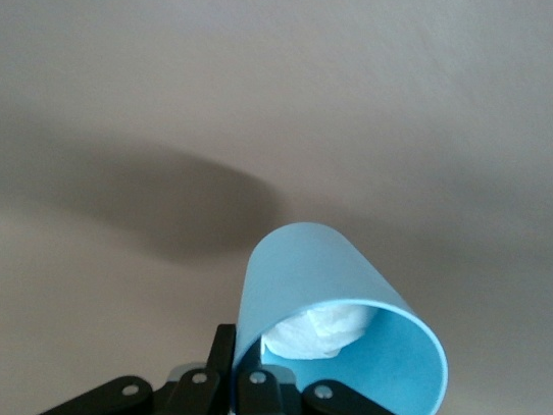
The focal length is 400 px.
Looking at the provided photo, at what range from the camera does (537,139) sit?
0.847 ft

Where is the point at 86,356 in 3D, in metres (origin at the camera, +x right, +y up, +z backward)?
(-0.152, -0.119, -0.306)

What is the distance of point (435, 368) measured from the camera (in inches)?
5.46

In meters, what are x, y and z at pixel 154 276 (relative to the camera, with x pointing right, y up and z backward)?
(-0.087, -0.050, -0.279)

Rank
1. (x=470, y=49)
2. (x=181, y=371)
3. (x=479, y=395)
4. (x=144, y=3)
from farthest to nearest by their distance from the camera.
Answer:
(x=479, y=395), (x=470, y=49), (x=144, y=3), (x=181, y=371)

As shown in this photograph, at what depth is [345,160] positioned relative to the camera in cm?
25.3

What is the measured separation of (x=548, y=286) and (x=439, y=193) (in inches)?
5.30

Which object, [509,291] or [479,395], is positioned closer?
[509,291]

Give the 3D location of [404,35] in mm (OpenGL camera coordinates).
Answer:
(71, 96, -223)

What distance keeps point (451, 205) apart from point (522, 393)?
0.23 meters

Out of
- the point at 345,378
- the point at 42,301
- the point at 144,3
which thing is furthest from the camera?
the point at 42,301

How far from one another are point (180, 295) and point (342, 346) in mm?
148

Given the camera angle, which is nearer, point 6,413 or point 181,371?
point 181,371

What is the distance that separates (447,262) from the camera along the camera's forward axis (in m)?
0.30

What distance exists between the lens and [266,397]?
0.350 ft

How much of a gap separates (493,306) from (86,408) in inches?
12.40

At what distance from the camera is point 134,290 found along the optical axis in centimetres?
28.3

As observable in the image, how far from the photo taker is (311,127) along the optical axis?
0.794 feet

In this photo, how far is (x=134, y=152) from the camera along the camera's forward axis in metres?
0.24

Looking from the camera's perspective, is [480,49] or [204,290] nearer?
[480,49]

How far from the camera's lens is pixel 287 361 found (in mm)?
183

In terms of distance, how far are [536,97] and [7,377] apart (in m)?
0.43
